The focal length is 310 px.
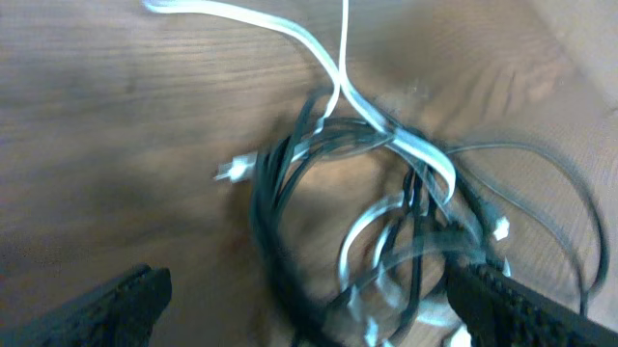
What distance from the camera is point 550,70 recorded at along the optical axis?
18.46 inches

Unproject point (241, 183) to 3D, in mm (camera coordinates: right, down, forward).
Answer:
(-34, 5, 152)

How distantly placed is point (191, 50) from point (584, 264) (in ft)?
1.16

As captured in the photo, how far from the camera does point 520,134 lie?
1.061 feet

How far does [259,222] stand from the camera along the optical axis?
0.14 m

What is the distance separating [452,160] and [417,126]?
0.126 ft

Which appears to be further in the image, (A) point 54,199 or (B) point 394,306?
(B) point 394,306

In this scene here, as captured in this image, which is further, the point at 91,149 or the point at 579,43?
the point at 579,43

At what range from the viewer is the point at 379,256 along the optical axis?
172mm

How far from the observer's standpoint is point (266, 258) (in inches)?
5.57

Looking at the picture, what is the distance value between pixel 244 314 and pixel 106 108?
0.352 ft

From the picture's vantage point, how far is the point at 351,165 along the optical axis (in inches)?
7.54

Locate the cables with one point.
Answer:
(425, 155)

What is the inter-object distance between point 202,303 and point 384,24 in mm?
272

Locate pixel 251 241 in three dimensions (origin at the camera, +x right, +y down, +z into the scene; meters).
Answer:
(-0.027, 0.031, 0.142)

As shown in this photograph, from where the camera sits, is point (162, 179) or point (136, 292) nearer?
point (136, 292)

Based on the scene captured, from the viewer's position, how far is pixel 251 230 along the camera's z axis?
0.473 ft

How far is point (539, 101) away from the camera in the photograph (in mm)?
390
